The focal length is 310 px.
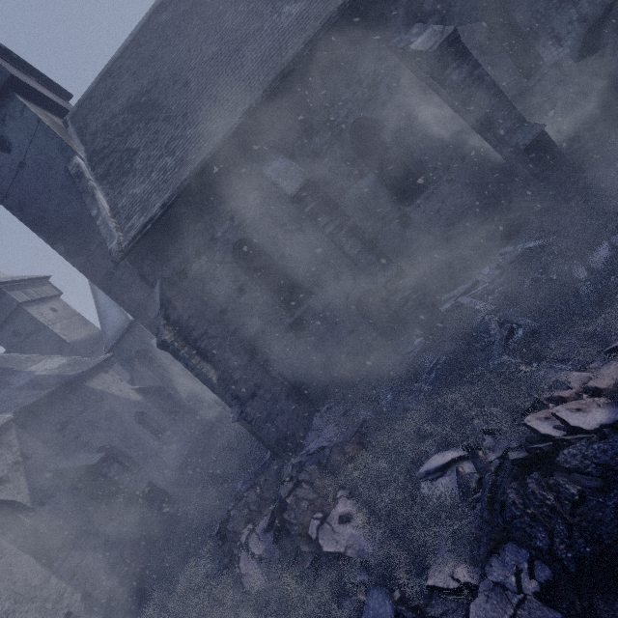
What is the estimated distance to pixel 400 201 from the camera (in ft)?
28.5

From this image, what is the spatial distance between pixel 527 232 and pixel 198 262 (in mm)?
8969

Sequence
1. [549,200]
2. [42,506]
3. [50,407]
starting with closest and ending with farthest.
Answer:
[549,200] < [42,506] < [50,407]

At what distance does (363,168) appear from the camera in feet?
26.6

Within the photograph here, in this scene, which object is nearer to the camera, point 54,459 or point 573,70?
point 573,70

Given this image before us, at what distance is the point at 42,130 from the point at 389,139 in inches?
425

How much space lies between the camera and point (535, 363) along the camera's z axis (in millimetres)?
4988

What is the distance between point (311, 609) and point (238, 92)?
35.1ft

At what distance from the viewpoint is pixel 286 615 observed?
493cm

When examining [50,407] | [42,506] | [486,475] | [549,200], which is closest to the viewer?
[486,475]

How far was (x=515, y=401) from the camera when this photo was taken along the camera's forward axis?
461 centimetres

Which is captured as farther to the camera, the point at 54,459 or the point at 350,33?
the point at 54,459

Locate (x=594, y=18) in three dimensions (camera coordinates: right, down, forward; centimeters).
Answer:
(607, -617, 657)

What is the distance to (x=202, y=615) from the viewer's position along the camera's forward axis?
21.7 ft

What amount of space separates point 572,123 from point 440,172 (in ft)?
11.9

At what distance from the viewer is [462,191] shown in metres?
8.33

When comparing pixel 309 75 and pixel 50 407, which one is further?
pixel 50 407

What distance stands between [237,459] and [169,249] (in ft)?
25.7

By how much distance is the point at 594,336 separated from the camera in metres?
4.43

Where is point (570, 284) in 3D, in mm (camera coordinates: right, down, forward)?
(4666, -440, 5520)

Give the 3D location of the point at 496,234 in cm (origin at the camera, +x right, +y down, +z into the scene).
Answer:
(522, -208, 859)

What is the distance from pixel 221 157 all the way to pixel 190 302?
3865 millimetres

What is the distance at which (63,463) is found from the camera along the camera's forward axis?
10.9m
